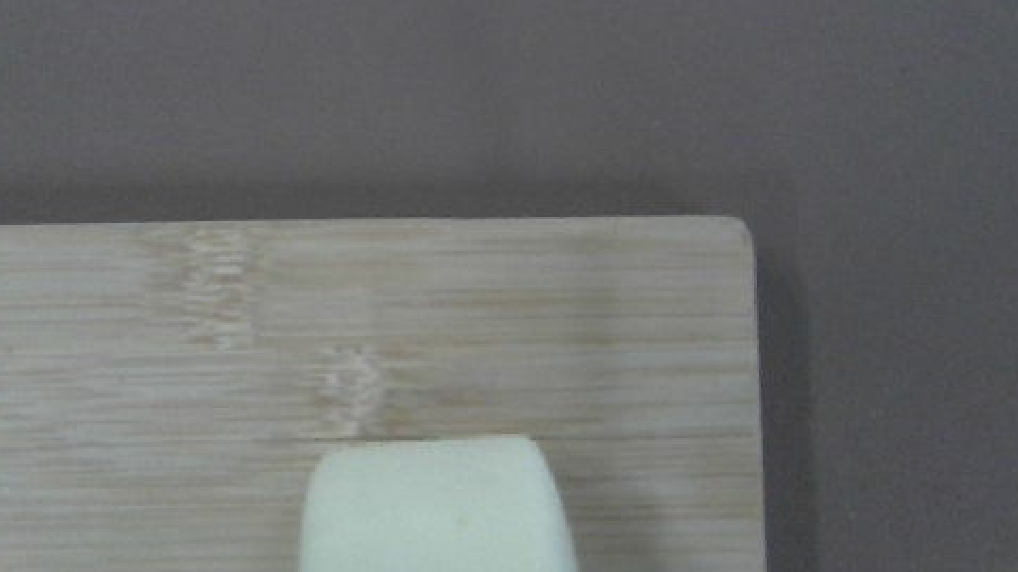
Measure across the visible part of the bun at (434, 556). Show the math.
True size ≈ 3.8 cm
Opposite edges: (298, 556), (577, 556)
Size in pixels = 577 - 298 = 279 px
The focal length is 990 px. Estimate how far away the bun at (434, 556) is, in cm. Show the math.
Depth = focal length · true size / size in pixels = 990 · 3.8 / 279 = 13.5 cm
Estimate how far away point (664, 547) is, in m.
0.152
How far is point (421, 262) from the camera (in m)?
0.154
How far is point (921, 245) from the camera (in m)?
0.171
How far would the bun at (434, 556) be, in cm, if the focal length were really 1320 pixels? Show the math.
Depth = focal length · true size / size in pixels = 1320 · 3.8 / 279 = 18.0 cm
